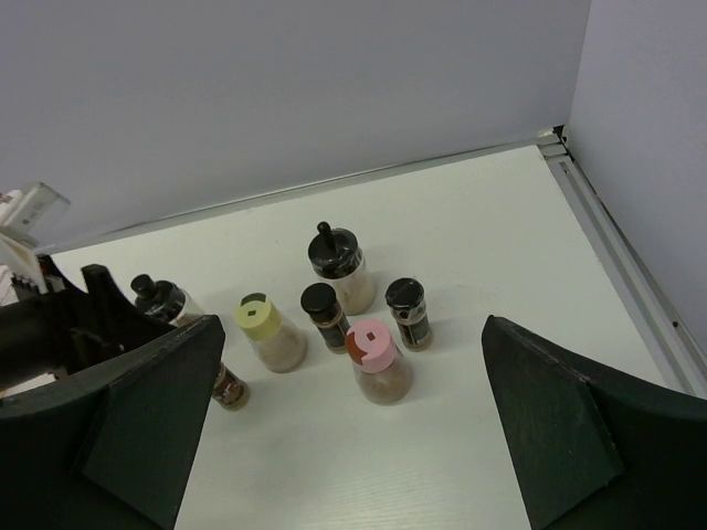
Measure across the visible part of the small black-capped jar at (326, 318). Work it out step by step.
True size: about 3.4 cm
Opposite edges: (316, 325), (341, 309)
Size in the image = sqrt((341 - 316)^2 + (325 - 309)^2) = 30 px
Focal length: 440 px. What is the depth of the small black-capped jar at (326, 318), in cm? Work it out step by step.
Distance from the camera = focal length * true size / size in the image = 440 * 3.4 / 30 = 49.9 cm
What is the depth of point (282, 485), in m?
0.472
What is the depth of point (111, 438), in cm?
8.3
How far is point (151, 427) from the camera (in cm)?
9.9
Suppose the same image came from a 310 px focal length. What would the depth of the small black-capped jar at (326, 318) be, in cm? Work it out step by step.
Distance from the camera = focal length * true size / size in the image = 310 * 3.4 / 30 = 35.1 cm
